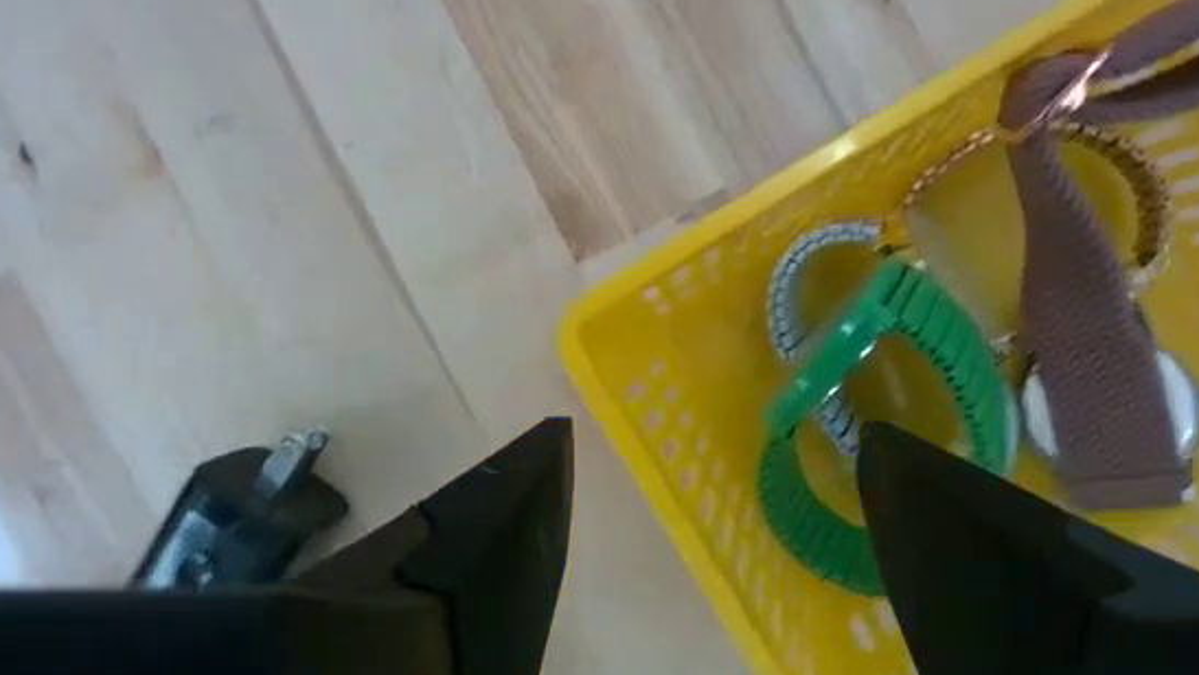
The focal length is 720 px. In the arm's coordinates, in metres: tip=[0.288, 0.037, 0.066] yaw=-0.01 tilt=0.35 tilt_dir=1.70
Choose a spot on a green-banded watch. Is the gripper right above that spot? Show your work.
Green-banded watch: at (904, 305)
Spot straight below the gripper: (706, 396)
Gap right in the image ≈ 0.034 m
Gap up in the image ≈ 0.022 m
Image right, in the arm's axes = (cos(yaw), sin(yaw)) = (cos(-0.01), sin(-0.01)) = (1.000, -0.010)
Image up, in the arm's axes = (-sin(yaw), cos(yaw)) = (0.010, 1.000)
Move = gap right × image right + gap up × image up = 0.034 × (1.000, -0.010) + 0.022 × (0.010, 1.000) = (0.034, 0.022) m
New position = tip + move = (0.288, 0.037) + (0.034, 0.022) = (0.322, 0.059) m
Distance to move = √(0.034² + 0.022²) = 0.040 m
Lined up (within 0.02 m)? 0.040 ≥ 0.02, so no
